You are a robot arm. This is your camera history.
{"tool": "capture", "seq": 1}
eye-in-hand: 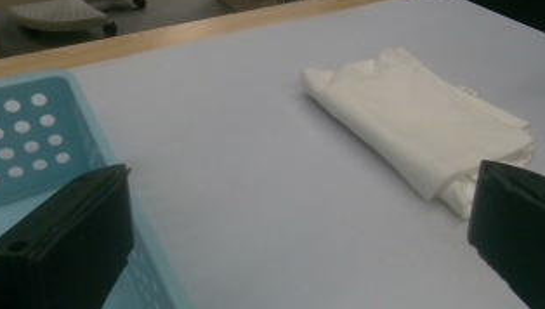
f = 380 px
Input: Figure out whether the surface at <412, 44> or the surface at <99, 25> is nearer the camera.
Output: the surface at <412, 44>
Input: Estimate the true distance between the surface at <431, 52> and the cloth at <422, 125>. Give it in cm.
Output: 19.4cm
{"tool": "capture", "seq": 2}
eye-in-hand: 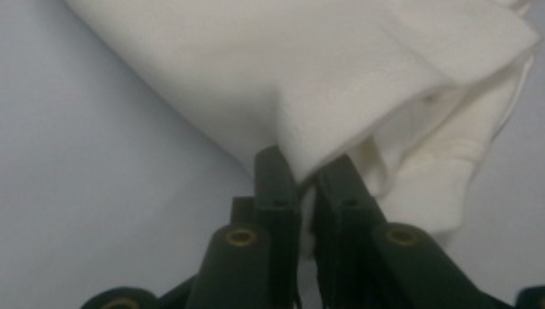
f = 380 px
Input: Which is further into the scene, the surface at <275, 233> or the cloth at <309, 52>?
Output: the cloth at <309, 52>
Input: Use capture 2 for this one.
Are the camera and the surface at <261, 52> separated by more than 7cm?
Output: yes
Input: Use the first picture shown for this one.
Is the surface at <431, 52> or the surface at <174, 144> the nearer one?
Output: the surface at <174, 144>
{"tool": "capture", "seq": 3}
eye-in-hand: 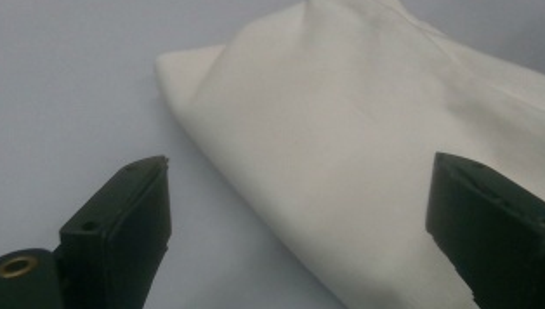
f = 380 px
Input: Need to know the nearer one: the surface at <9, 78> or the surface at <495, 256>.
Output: the surface at <495, 256>
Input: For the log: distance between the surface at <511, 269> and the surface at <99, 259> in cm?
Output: 7.5cm
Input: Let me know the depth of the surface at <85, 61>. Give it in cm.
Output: 21.2cm
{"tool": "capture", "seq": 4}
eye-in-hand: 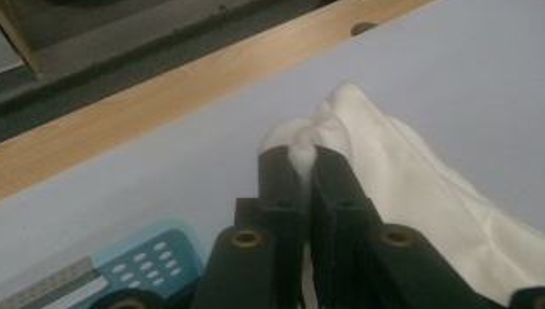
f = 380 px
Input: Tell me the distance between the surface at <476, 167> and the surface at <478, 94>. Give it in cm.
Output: 10.5cm
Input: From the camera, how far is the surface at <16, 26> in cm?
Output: 135.2cm
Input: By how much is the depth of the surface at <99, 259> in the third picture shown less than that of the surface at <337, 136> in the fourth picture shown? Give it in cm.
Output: 7.4cm
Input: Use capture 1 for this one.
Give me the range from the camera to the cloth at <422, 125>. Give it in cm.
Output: 31.4cm
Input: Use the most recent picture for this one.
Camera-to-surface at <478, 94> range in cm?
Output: 43.7cm
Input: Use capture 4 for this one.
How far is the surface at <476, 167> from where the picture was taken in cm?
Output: 37.9cm
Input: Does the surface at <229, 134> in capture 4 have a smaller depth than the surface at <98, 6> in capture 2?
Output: no
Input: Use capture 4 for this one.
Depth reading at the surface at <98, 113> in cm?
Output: 44.3cm
